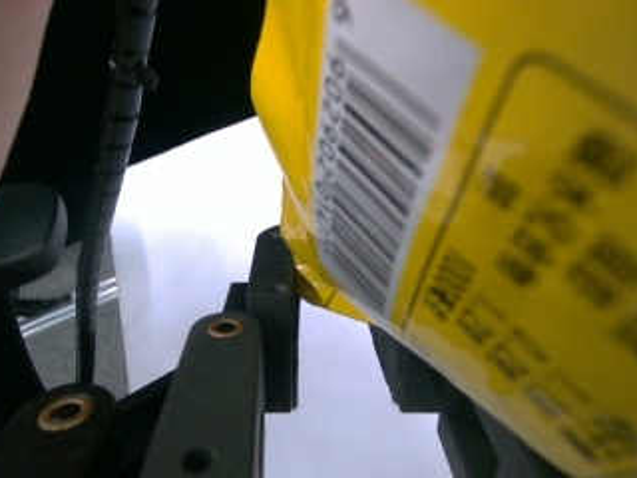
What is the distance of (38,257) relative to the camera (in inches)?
9.13

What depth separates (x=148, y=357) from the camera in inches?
9.68

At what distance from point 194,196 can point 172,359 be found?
147mm

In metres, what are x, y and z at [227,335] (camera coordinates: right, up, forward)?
(-0.015, -0.016, 0.072)

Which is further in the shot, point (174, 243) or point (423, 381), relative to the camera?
point (174, 243)

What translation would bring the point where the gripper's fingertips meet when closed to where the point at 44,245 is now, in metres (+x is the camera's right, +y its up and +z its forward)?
(-0.158, 0.003, 0.123)

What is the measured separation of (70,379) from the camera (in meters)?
1.009

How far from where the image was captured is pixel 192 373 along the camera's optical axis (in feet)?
0.208

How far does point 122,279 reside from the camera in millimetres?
294

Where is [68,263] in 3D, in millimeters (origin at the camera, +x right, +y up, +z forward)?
(-760, -76, 1276)

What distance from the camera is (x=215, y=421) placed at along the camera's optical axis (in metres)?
0.056

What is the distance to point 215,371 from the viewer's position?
0.064 meters

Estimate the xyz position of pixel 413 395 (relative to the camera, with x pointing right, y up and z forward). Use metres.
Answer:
(0.018, -0.030, 0.085)

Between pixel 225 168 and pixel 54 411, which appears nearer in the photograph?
pixel 54 411

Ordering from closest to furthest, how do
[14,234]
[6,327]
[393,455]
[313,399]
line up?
1. [393,455]
2. [313,399]
3. [14,234]
4. [6,327]

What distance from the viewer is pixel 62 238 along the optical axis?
10.10 inches

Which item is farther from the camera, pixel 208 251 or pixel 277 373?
pixel 208 251

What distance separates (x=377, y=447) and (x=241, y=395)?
15.4cm

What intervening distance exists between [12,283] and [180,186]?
6.19 inches

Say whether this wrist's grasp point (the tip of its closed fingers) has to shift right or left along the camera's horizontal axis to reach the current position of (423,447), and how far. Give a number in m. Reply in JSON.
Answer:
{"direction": "right", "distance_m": 0.042}

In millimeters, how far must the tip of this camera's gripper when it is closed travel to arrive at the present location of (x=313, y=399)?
124

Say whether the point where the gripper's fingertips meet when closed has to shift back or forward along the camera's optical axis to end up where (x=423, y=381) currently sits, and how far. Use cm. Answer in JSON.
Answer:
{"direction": "back", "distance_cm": 2.8}

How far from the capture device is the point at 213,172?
14.38 inches

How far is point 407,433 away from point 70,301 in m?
1.209

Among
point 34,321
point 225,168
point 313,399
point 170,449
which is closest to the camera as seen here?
point 170,449

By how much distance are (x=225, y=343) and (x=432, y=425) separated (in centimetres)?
15.6

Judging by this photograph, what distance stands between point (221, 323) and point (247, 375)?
0.049ft
